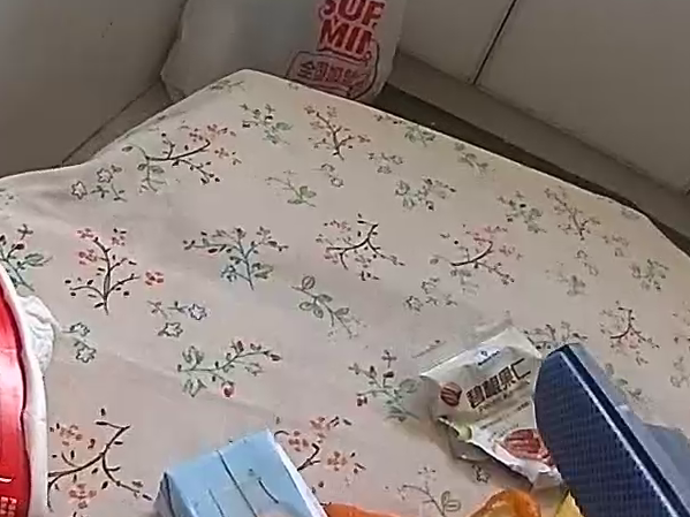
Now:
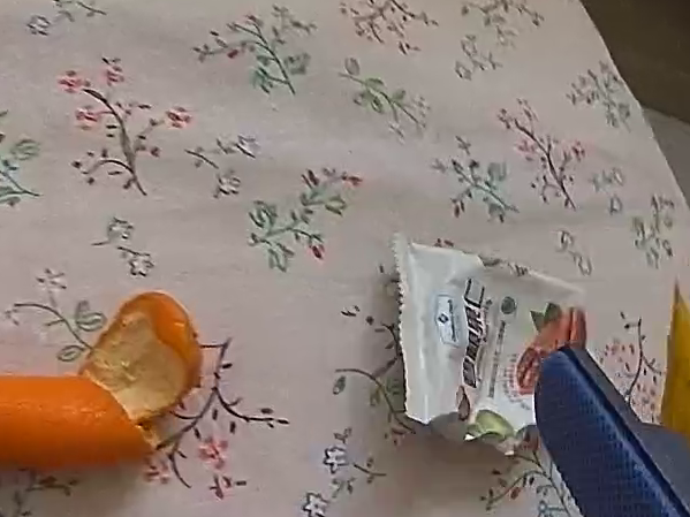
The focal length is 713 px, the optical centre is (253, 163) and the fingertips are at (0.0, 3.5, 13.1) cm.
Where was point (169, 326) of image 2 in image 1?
[526, 511]
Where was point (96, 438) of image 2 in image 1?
out of view
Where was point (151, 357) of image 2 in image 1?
out of view
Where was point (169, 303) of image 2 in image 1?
[524, 499]
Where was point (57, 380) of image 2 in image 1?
out of view
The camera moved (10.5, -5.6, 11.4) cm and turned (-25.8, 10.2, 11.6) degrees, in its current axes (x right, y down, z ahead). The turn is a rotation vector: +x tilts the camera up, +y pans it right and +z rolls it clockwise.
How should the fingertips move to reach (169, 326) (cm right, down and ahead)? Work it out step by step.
Match in image 1: (526, 511)
Lens distortion: too large to triangulate
Depth by eye ≈ 21.6 cm
Right of the camera = (x - centre x) · depth / focal length = (169 - 253) · 21.6 / 713 = -2.5 cm
Down from the camera = (y - centre y) · depth / focal length = (326 - 163) · 21.6 / 713 = 4.9 cm
Offset = (right, down, depth) - fingertips = (-2.5, 4.9, 21.6) - (0.0, 3.5, 13.1) = (-2.5, 1.4, 8.5) cm
Between the fingers? no
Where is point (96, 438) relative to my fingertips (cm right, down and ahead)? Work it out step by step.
Match in image 1: out of view, so can't triangulate
Depth by eye ≈ 19.6 cm
Right of the camera ≈ -4.6 cm
Down from the camera ≈ 8.1 cm
Offset = (right, down, depth) - fingertips = (-4.6, 8.1, 19.6) - (0.0, 3.5, 13.1) = (-4.6, 4.6, 6.5) cm
Between the fingers? no
